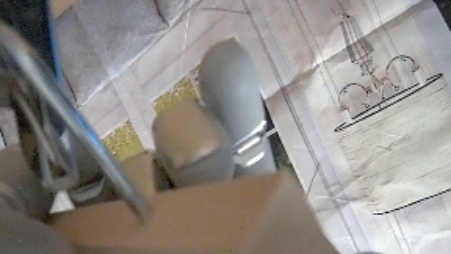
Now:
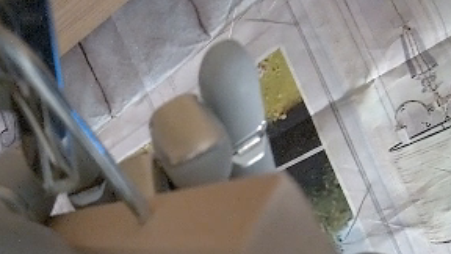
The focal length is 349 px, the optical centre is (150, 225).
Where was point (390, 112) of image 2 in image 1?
[334, 94]
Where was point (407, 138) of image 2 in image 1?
[350, 119]
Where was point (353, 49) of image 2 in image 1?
[299, 36]
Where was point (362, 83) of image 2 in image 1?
[308, 69]
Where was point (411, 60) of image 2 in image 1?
[350, 46]
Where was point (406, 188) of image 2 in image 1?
[350, 165]
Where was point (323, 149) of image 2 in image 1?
[276, 132]
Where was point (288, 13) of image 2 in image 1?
[241, 2]
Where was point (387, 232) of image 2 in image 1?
[335, 207]
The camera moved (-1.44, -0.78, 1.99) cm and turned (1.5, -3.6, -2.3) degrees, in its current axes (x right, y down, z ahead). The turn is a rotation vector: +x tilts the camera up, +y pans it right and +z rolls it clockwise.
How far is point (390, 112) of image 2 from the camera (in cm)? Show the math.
In image 1: (334, 94)
Lens distortion: small, but non-square pixels can throw off triangulation
Depth by eye ≈ 38.6 cm
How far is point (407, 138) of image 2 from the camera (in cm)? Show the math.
In image 1: (350, 119)
Lens distortion: small, but non-square pixels can throw off triangulation
Depth by eye ≈ 38.2 cm
